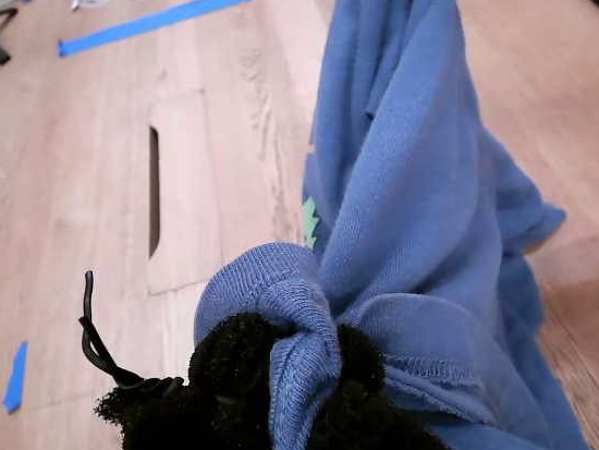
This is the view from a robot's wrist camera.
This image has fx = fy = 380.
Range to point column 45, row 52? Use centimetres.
70.9 centimetres
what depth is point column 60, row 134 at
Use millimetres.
580 millimetres
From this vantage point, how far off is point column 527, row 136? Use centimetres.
40.1 centimetres
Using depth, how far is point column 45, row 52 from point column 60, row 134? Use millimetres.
260 millimetres
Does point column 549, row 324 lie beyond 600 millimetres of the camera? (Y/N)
N
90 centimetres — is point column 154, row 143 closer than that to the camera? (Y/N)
Y
